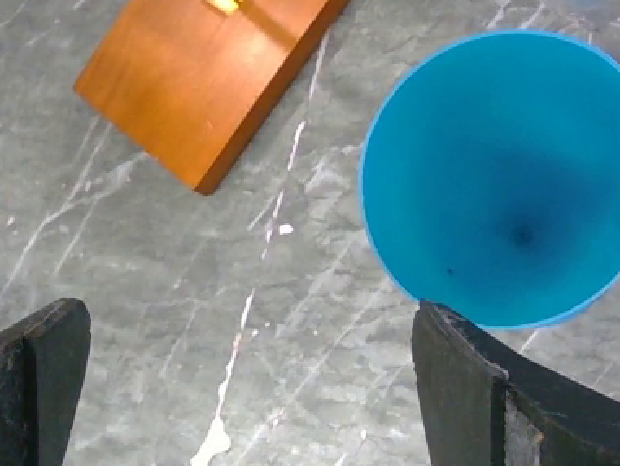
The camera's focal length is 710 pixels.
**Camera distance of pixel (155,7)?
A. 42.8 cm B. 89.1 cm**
A. 42.8 cm

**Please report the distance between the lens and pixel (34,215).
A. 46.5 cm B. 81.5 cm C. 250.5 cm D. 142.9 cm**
A. 46.5 cm

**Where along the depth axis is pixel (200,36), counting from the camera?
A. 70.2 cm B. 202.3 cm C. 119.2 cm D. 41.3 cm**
D. 41.3 cm

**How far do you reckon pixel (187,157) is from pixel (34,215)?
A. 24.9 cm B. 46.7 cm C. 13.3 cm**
C. 13.3 cm

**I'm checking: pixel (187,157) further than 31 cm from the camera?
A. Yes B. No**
A. Yes

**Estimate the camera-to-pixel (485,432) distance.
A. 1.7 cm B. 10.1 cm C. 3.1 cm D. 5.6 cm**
B. 10.1 cm

